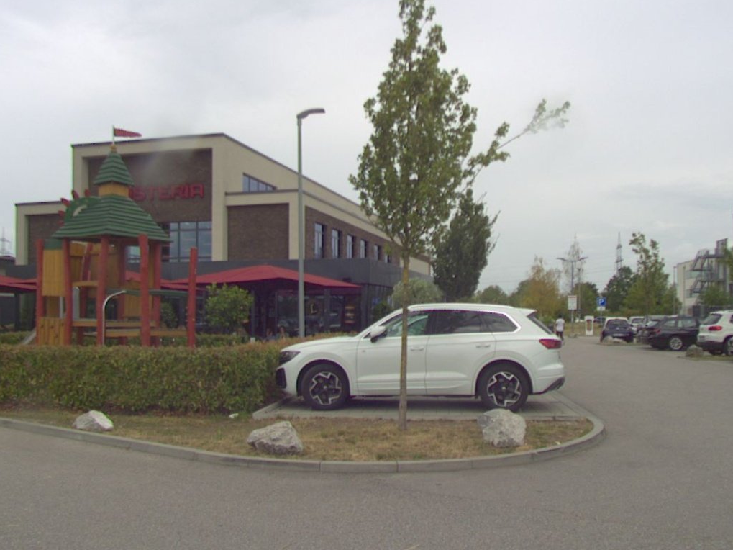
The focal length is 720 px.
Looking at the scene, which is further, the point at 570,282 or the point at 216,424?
the point at 570,282

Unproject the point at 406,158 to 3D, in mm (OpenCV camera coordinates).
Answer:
(495, -1402, 8971)

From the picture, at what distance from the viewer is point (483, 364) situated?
36.5 feet

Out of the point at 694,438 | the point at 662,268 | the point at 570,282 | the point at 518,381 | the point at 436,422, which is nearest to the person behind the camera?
the point at 694,438

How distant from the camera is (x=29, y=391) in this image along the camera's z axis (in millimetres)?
11454

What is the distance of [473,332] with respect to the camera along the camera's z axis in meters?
11.3

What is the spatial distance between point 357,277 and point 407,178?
55.1 feet

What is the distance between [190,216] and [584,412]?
80.6 feet

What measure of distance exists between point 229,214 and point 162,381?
70.9 ft

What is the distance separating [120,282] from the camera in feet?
54.0

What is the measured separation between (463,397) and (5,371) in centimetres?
740

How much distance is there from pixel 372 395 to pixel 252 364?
1.97 m

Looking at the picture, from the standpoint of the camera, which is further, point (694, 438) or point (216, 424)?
point (216, 424)

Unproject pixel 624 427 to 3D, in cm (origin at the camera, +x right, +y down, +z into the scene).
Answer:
(348, 201, 967)

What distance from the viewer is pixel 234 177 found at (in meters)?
32.8

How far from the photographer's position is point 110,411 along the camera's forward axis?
1129 cm

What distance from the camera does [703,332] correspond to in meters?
26.4

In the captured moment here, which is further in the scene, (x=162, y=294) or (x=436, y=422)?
(x=162, y=294)

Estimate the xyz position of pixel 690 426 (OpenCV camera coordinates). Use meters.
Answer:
(4.35, 1.98, 9.64)

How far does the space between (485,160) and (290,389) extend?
4.85 metres

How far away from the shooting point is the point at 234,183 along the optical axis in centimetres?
3294

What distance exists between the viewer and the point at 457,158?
9153 mm

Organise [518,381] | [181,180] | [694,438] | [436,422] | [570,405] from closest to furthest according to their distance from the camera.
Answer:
[694,438] → [436,422] → [518,381] → [570,405] → [181,180]
